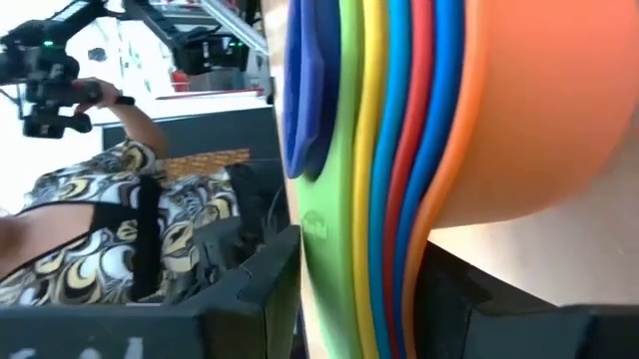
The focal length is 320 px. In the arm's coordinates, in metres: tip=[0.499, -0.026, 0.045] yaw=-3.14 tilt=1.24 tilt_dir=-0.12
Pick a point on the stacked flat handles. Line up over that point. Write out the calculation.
Stacked flat handles: at (373, 248)
Spot straight below the gripper: (462, 218)
Gap right in the picture ≈ 0.035 m (measured in the arm's xy plane; from this camera angle, the point appears left of the landing spot)
Gap up in the picture ≈ 0.013 m (measured in the arm's xy plane; from this camera angle, the point appears below the landing spot)
Picture right, in the arm's axes = (cos(yaw), sin(yaw)) = (cos(-3.14), sin(-3.14)) = (-1.000, -0.002)
Picture up, in the arm's axes = (-sin(yaw), cos(yaw)) = (0.002, -1.000)
Move = gap right × picture right + gap up × picture up = 0.035 × (-1.000, -0.002) + 0.013 × (0.002, -1.000) = (-0.035, -0.013) m
New position = tip + move = (0.499, -0.026) + (-0.035, -0.013) = (0.464, -0.039) m
Distance to move = √((-0.035)² + (-0.013)²) = 0.037 m
Already lined up (within 0.02 m)? 0.037 ≥ 0.02, so no
